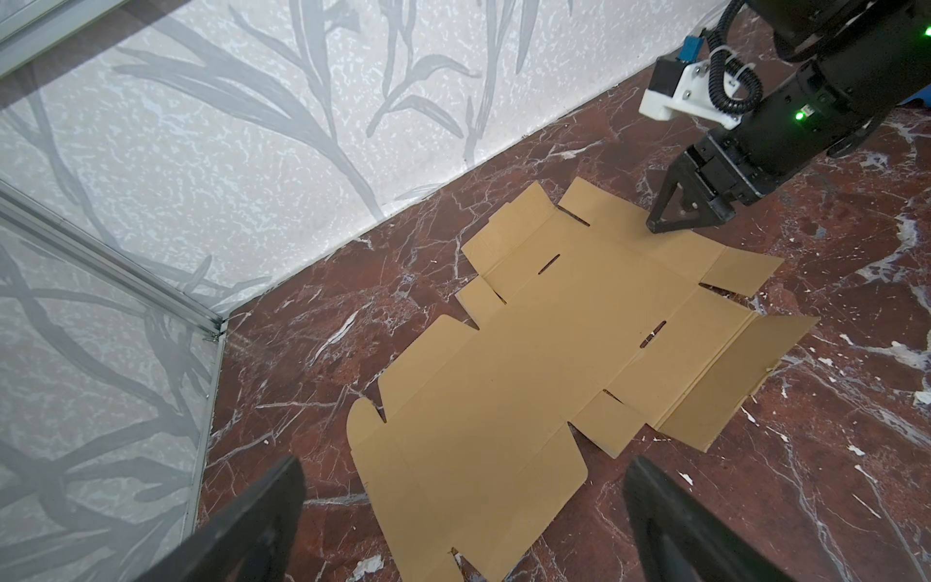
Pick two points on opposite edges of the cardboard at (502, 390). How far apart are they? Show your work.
Actual size ≈ 47.0 cm
Edges: (362, 479), (729, 248)
Apparent size = √((729 − 362)² + (479 − 248)²) = 434 px
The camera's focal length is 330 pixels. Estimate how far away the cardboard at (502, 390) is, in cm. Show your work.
Depth = focal length × actual size ÷ apparent size = 330 × 47.0 ÷ 434 = 35.7 cm
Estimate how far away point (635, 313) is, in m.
0.36
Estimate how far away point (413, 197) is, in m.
0.64
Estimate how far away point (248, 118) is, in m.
0.48
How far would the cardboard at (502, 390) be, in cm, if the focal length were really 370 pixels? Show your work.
Depth = focal length × actual size ÷ apparent size = 370 × 47.0 ÷ 434 = 40.1 cm
